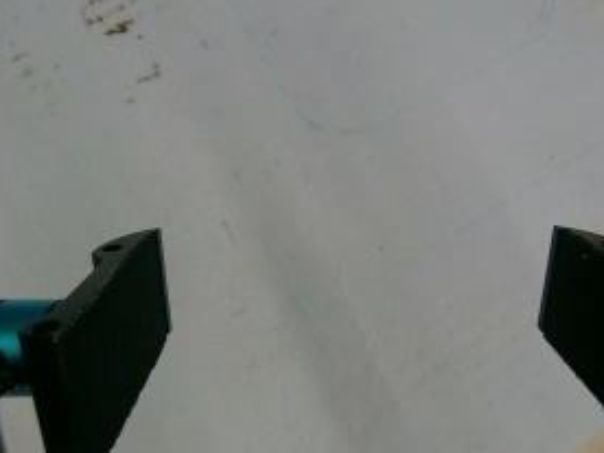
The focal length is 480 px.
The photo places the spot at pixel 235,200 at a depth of 248 mm.
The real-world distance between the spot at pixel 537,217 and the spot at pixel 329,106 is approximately 128 mm.
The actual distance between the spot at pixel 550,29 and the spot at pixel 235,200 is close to 211 mm.
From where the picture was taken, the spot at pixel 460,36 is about 274 mm away.
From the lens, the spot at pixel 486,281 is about 249 mm away.
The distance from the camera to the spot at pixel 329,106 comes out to 261 mm.
